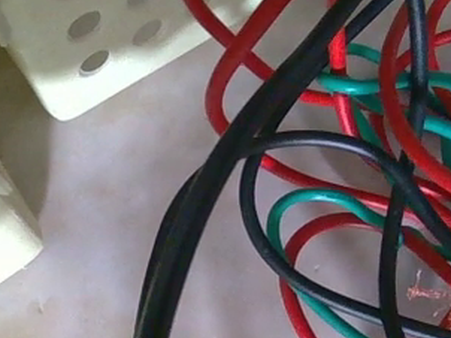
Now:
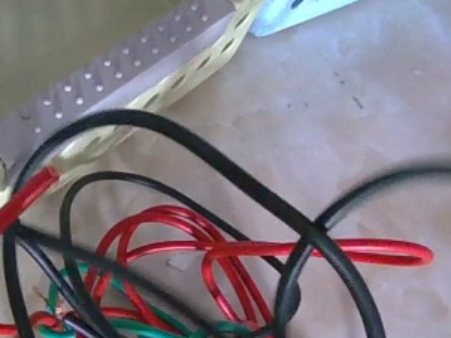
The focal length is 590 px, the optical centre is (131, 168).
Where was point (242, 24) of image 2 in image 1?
out of view
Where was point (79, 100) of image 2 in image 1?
out of view
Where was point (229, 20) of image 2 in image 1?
out of view
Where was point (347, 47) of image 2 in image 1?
out of view
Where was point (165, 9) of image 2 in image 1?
out of view
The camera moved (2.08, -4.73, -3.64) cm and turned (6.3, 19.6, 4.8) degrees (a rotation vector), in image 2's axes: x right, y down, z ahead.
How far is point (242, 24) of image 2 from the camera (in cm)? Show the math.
Same point in image 1: out of view, so can't triangulate
Estimated depth ≈ 22.1 cm
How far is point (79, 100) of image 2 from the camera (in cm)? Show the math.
Same point in image 1: out of view, so can't triangulate
Estimated depth ≈ 13.7 cm
